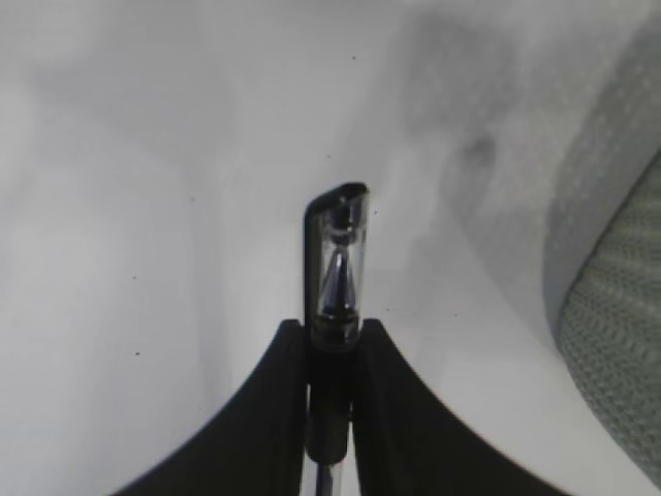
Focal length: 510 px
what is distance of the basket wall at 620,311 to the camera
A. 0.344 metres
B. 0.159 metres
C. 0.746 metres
B
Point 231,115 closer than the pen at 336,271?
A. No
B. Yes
A
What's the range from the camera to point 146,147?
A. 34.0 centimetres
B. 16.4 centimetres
B
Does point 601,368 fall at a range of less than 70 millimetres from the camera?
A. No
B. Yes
A
